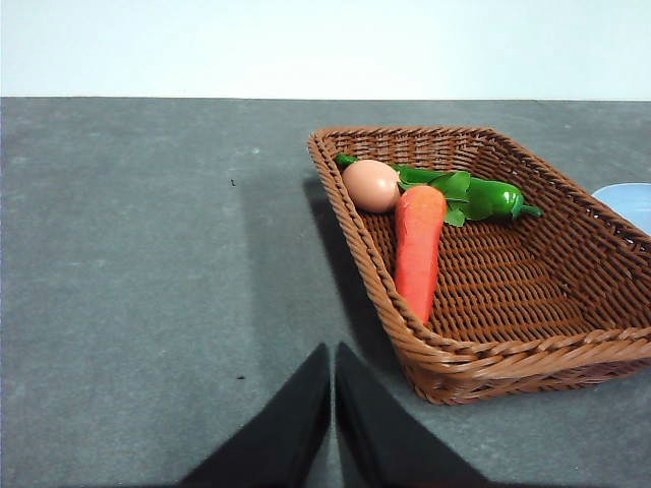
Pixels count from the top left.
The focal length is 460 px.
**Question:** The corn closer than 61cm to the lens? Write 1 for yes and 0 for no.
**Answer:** This photo doesn't show any corn.

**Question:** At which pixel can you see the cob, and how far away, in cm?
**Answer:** I can't find the cob in this picture.

**Question:** Check whether the camera can see a pinkish round fruit. Write 1 for yes and 0 for no.
**Answer:** 1

**Question:** How distant is pixel (383, 294) from pixel (42, 94)? In cm, please.
**Answer:** About 63.5cm, straight-line.

